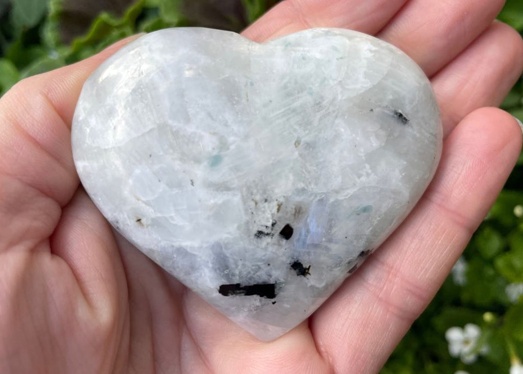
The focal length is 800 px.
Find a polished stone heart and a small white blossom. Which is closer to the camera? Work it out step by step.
Polished stone heart: at (258, 159), depth ≈ 17.3 cm
Small white blossom: at (465, 343), depth ≈ 22.2 cm
Compare the depths: 17.3 < 22.2
Closer to the camera: polished stone heart
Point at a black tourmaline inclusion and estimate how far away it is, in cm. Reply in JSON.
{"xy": [249, 289], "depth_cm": 17.8}
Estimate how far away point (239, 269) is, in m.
0.176
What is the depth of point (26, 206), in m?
0.169
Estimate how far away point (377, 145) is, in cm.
17.6
